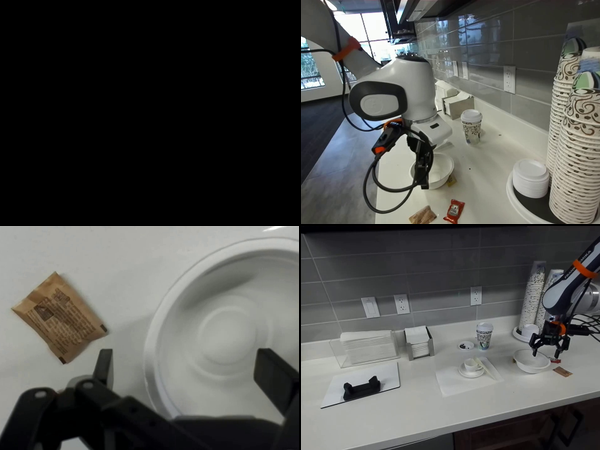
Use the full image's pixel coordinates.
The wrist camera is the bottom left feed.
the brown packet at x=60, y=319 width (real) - 2.4 inches
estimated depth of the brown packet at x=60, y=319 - 8.3 inches
